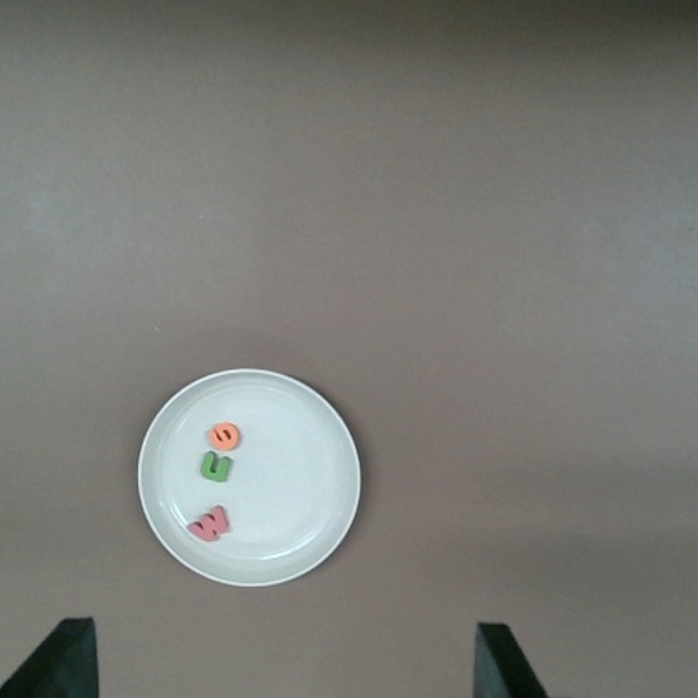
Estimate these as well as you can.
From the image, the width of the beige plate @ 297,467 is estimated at 20.1 cm.
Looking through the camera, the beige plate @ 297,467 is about 59.0 cm away.
